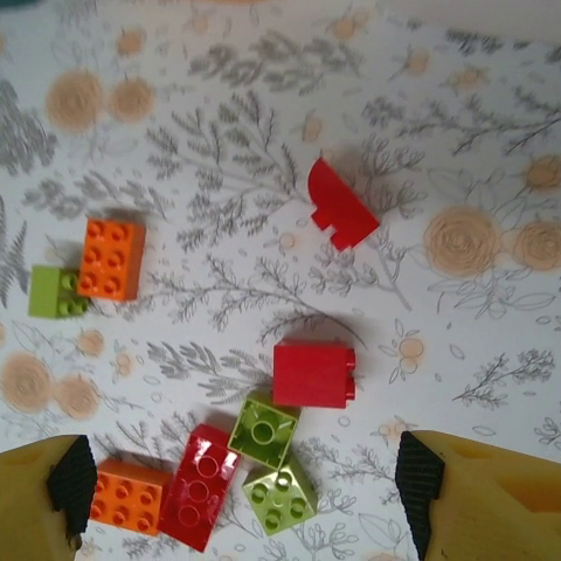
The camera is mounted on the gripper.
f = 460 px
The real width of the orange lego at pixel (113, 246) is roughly 3.4 centimetres.
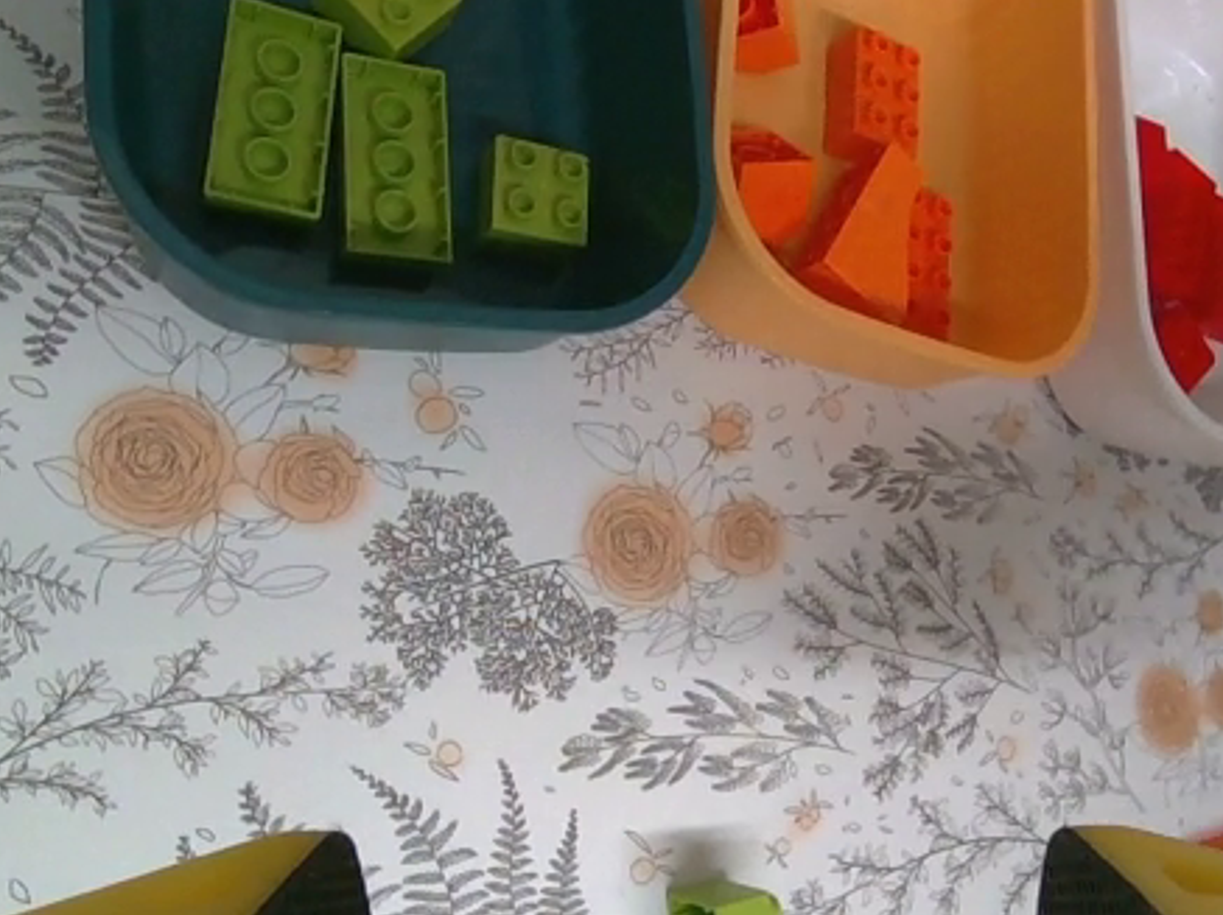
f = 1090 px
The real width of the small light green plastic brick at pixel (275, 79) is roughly 3.3 centimetres.
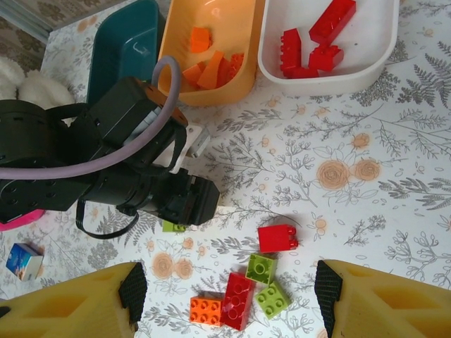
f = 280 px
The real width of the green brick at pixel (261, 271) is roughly 3.5 centimetres.
